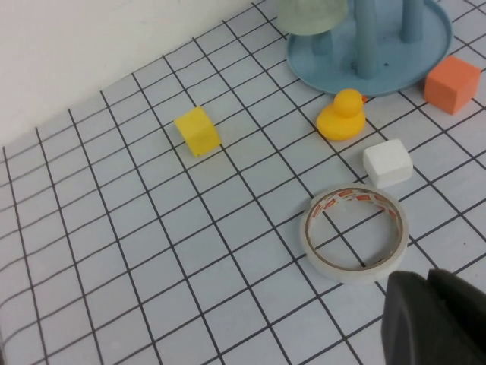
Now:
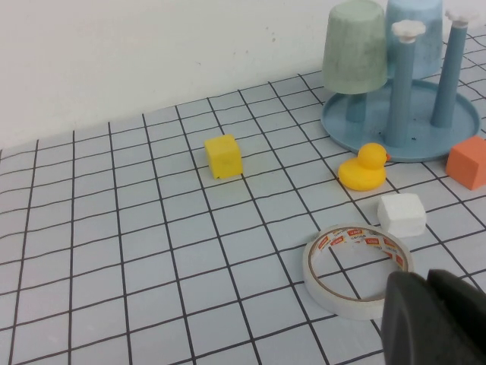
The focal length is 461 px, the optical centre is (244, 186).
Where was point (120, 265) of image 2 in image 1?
[127, 273]
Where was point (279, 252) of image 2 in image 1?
[275, 227]
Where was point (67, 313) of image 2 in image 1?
[91, 334]
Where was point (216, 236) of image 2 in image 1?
[211, 223]
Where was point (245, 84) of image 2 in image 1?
[199, 29]
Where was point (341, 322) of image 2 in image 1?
[348, 289]
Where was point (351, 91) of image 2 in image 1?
[314, 32]
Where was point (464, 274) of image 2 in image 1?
[456, 213]
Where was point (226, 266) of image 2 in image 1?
[229, 253]
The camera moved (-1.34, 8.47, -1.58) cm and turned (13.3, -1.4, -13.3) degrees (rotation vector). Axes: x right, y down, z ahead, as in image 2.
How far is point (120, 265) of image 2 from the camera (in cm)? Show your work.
Same point in image 1: (127, 273)
Lens distortion: small
Corrected for the turn = (127, 273) rotated by (-13.3, 1.4, 13.3) degrees = (101, 358)
Disparity in y = 358 − 265 = 93 px
Pixels from centre = 358 − 186 = 172 px
Depth = (focal length × move down − pixels from centre × move ahead) ÷ disparity = (461 × 8.47 − 172 × (-1.58)) ÷ 93 = (3904.67 − (-271.76)) ÷ 93 = 4176.43 ÷ 93 = 44.9 cm
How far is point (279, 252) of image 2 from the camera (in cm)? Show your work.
Same point in image 1: (275, 227)
Lens distortion: small
Corrected for the turn = (275, 227) rotated by (-13.3, 1.4, 13.3) degrees = (264, 346)
Disparity in y = 346 − 252 = 94 px
Pixels from centre = 346 − 186 = 160 px
Depth = (focal length × move down − pixels from centre × move ahead) ÷ disparity = (461 × 8.47 − 160 × (-1.58)) ÷ 94 = (3904.67 − (-252.8)) ÷ 94 = 4157.47 ÷ 94 = 44.2 cm
